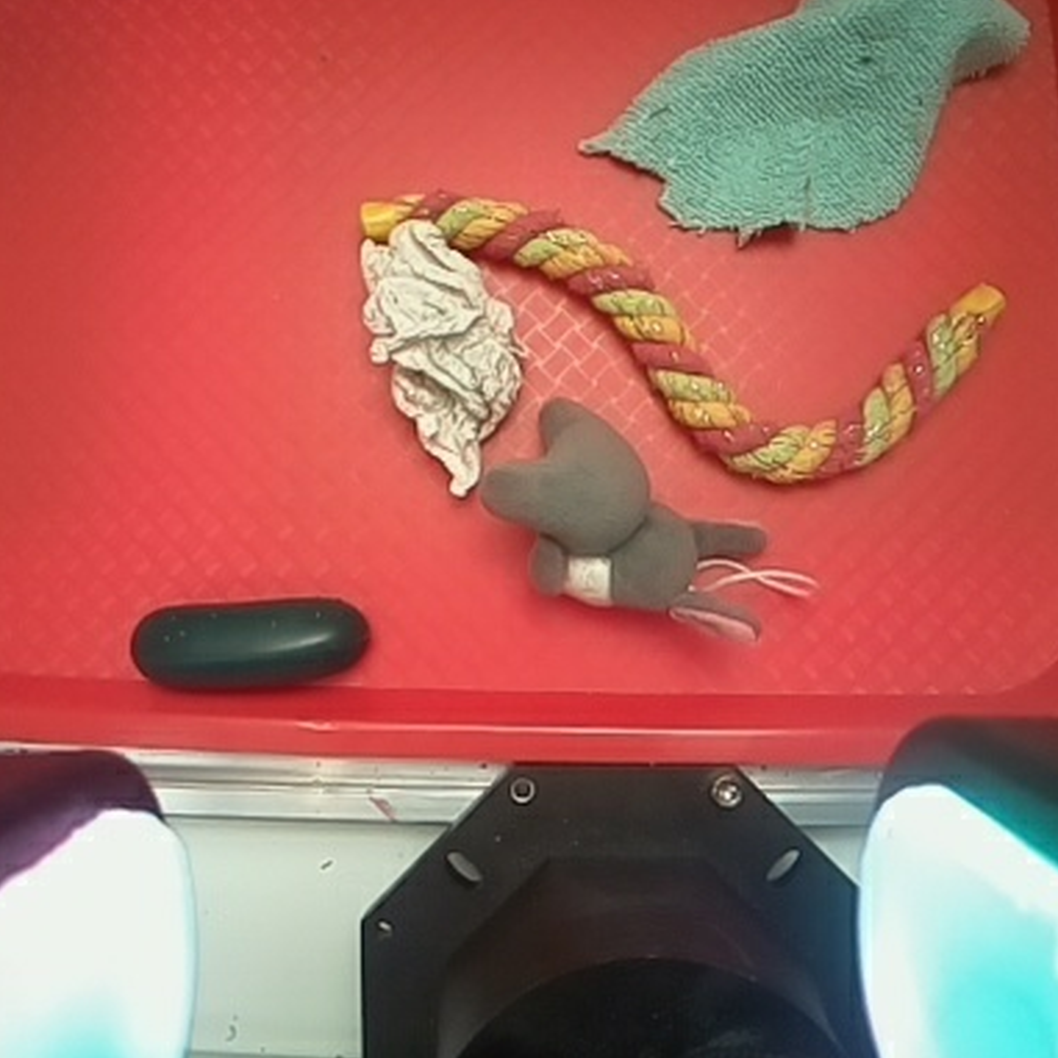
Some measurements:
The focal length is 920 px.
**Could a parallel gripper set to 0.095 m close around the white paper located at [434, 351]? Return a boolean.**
true

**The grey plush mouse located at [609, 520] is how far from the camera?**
24.4 cm

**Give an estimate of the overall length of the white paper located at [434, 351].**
6.3 cm

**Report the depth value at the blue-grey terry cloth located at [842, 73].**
27.7 cm

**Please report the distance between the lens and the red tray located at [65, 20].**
30.2 cm

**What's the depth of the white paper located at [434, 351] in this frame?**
25.7 cm

